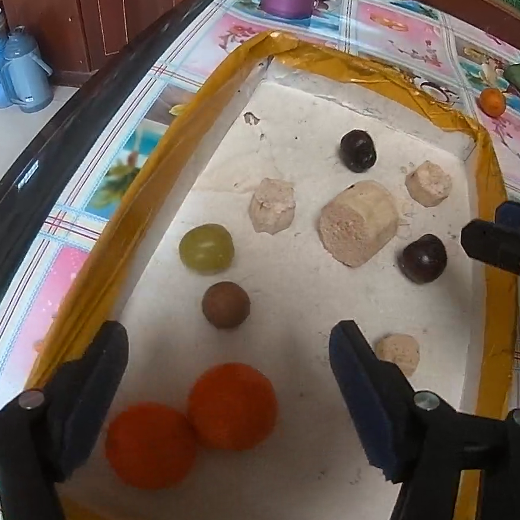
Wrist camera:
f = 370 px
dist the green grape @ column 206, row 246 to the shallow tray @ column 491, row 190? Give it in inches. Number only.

7.2

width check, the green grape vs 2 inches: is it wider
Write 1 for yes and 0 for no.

0

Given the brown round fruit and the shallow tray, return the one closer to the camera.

brown round fruit

